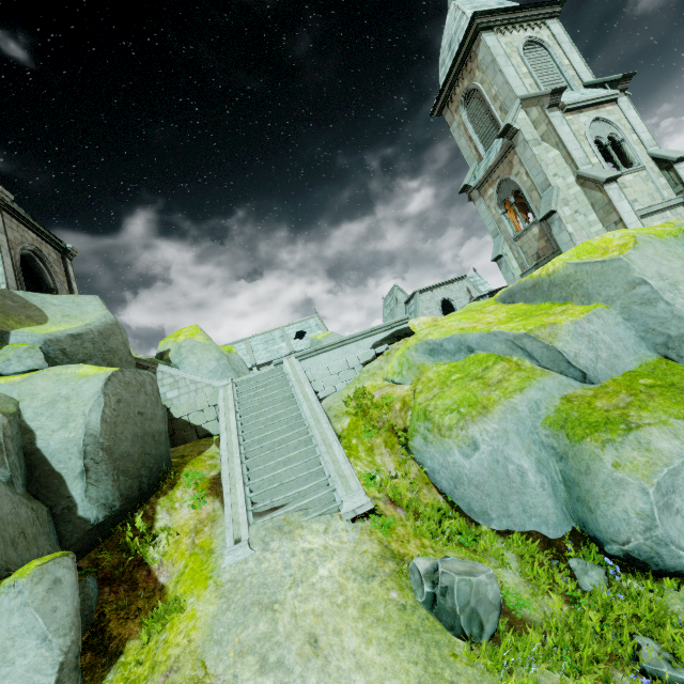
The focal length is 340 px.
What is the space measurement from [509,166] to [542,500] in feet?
55.7

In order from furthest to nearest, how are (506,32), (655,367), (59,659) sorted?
(506,32) → (655,367) → (59,659)

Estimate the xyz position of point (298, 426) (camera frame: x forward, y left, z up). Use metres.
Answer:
(10.38, 1.31, -2.58)

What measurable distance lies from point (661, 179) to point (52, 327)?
24.8 metres

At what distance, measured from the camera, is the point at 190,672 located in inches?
198

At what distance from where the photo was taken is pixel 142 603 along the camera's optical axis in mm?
6355

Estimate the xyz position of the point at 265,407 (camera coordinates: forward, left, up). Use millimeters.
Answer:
(11570, 2585, -2224)

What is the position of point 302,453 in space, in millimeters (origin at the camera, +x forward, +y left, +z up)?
(9305, 1061, -3039)

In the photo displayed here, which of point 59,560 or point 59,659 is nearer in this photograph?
point 59,659

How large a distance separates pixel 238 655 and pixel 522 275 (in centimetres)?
2013

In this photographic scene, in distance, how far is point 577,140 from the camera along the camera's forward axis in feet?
51.1

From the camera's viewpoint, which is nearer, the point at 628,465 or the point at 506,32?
the point at 628,465

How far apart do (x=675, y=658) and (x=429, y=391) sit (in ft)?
21.1

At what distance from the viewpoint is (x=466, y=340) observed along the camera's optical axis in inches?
426

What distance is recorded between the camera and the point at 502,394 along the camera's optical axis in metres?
8.39

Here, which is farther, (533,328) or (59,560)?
(533,328)

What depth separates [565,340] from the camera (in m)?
8.70

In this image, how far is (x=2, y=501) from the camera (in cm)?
558

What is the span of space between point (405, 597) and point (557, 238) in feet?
53.9

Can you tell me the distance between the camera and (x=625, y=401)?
294 inches

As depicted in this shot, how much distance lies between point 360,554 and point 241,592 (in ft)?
7.41

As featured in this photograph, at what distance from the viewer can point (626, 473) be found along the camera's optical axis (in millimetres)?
6250

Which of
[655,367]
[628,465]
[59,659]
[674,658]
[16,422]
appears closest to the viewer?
[59,659]
